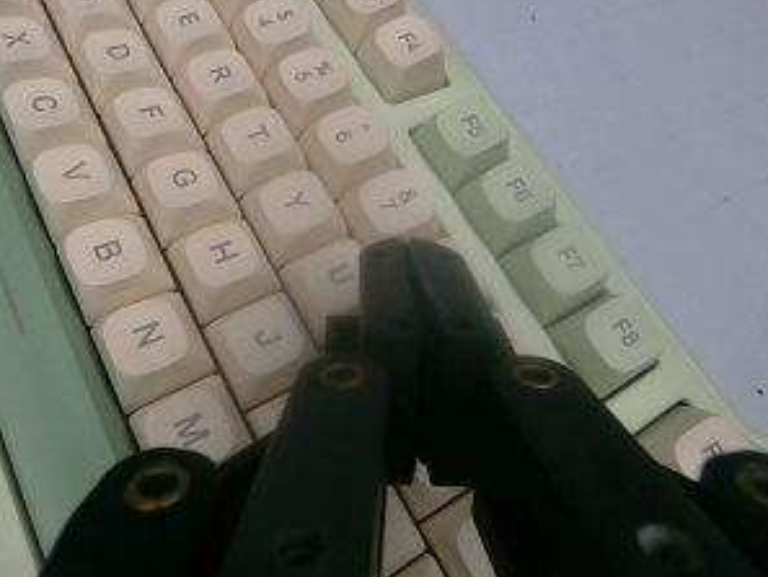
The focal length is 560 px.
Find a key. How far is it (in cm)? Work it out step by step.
Position in the image: (153, 353)
Endpoints: (107, 369), (195, 326)
Span in the image = sqrt((195 - 107)^2 + (369 - 326)^2) = 98 px
True span ≈ 1.7 cm
Distance from the camera = focal length * true span / span in the image = 560 * 1.7 / 98 = 9.7 cm
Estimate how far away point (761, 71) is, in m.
0.244
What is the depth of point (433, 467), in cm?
8.0
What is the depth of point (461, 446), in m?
0.079
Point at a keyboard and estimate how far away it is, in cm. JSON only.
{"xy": [138, 135], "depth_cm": 11.9}
